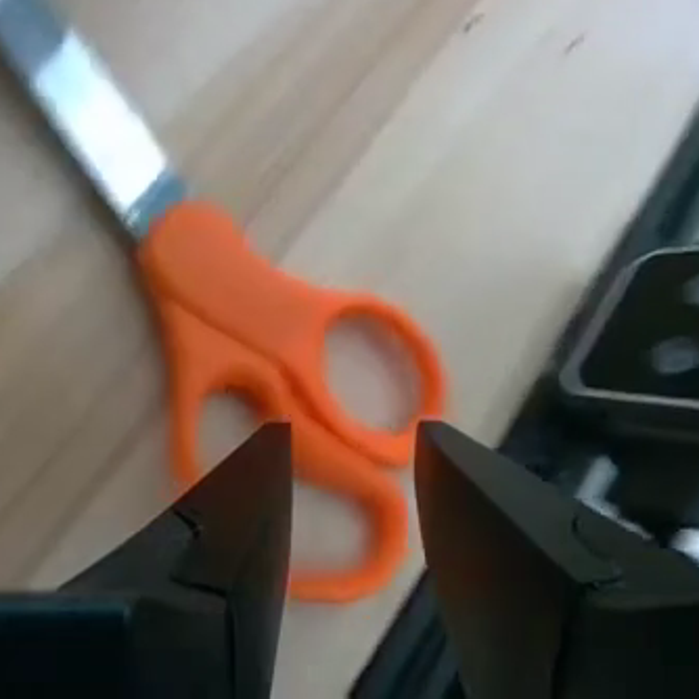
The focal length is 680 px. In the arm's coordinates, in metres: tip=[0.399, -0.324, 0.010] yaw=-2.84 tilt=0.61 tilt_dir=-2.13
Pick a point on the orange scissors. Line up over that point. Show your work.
Orange scissors: at (273, 373)
Going straight down, the gripper lands at: (310, 435)
Offset right in the image ≈ -0.008 m
Offset up in the image ≈ 0.012 m
Image right, in the arm's axes = (cos(yaw), sin(yaw)) = (cos(-2.84), sin(-2.84)) = (-0.955, -0.297)
Image up, in the arm's axes = (-sin(yaw), cos(yaw)) = (0.297, -0.955)
Move = offset right · image right + offset up · image up = -0.008 · (-0.955, -0.297) + 0.012 · (0.297, -0.955) = (0.011, -0.009) m
New position = tip + move = (0.399, -0.324) + (0.011, -0.009) = (0.410, -0.333) m
Distance to move = √(0.011² + (-0.009)²) = 0.014 m
Lined up already (within 0.02 m)? 0.014 < 0.02, so yes
